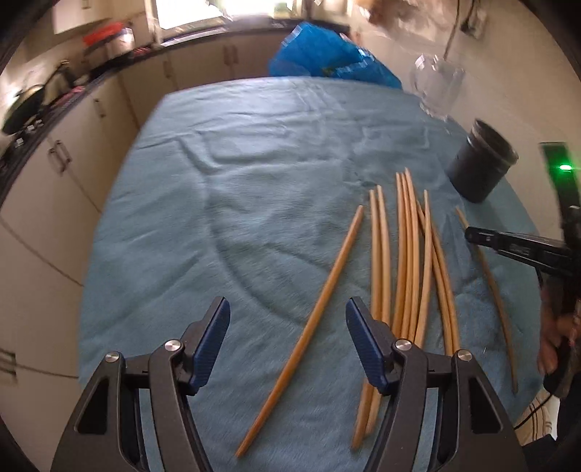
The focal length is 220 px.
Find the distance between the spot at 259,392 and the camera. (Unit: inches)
The camera is 5.0 in from the spot at 259,392.

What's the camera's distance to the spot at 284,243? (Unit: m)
I'd say 0.189 m.

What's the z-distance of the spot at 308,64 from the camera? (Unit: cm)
Maybe 56.6 cm.

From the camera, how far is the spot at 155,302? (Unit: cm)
Close to 15.5 cm.

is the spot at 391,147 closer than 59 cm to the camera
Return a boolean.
true

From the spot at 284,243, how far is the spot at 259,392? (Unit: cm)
Approximately 12.1 cm.

